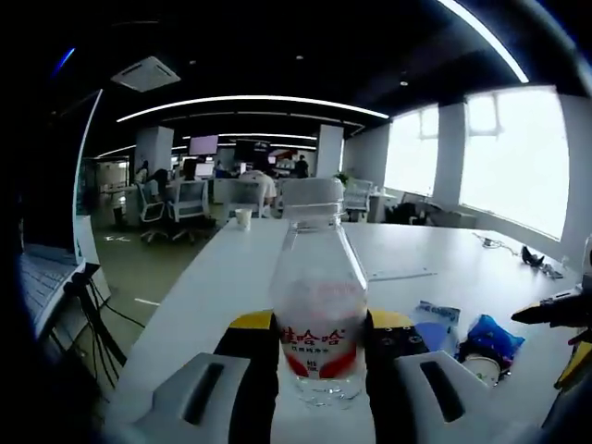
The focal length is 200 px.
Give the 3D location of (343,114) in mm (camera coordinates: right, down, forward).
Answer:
(783, -3156, 4739)

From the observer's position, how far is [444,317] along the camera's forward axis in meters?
0.307

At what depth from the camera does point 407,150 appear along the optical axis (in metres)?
3.597

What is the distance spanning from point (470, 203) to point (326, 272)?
3.032 m

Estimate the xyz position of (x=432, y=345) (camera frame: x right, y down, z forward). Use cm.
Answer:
(19.7, 19.7, 24.3)

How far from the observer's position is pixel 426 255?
0.677 meters

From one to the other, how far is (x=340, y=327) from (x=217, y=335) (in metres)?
0.273

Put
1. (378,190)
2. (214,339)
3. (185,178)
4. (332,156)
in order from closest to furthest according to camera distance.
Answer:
(214,339) < (185,178) < (378,190) < (332,156)

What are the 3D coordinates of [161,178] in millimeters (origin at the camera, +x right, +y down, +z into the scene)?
(-2112, -678, 2017)

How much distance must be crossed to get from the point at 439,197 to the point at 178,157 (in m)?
6.508

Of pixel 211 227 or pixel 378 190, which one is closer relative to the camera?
pixel 211 227

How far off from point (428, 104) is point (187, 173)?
165.74 inches

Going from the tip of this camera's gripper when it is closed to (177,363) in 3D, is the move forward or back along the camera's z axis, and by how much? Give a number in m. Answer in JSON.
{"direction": "forward", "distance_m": 0.054}

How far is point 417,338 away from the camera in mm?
69

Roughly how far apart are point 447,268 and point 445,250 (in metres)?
0.227

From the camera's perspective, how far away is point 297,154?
5530mm

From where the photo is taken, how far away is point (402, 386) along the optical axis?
0.042 meters

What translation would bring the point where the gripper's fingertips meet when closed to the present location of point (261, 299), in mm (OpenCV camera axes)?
(-108, 94, 249)

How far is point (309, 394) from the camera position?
10.0 centimetres

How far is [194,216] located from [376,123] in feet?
15.911

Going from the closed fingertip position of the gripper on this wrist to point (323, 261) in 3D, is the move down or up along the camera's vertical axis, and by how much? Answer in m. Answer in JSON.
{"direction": "up", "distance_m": 0.035}

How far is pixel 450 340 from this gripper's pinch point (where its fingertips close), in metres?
0.317

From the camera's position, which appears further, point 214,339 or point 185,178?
point 185,178

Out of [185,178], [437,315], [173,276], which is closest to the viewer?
[437,315]

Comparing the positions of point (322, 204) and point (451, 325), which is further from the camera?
point (451, 325)

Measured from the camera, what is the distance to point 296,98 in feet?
11.167

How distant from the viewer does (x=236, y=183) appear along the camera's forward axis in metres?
2.091
